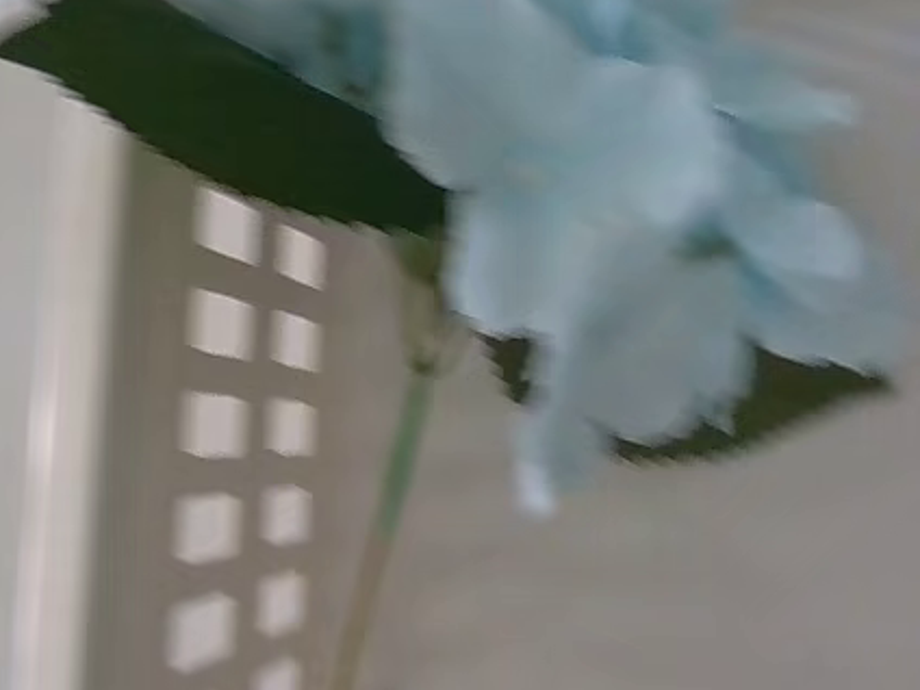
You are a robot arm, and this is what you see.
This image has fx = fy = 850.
Teleop here, how wide is the leaf at (205, 100) so I can set the jaws? Use inches. Leave out the unit.
Answer: 1.0
Along whichever side is longest, how long is the leaf at (205, 100)? Use inches. Leave out the unit.
Answer: 3.2
